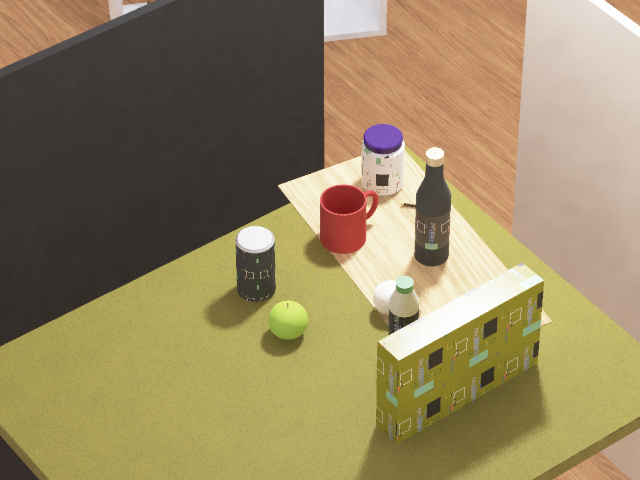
straight-line distance the jar at (383, 159) to the can at (255, 264) (metres) = 0.35
straight-line distance the surface at (511, 369) to the bottle at (403, 304) (metres) = 0.21
depth of the surface at (530, 318) (metres) = 4.01
the bottle at (403, 304) z-depth (metres) = 4.05
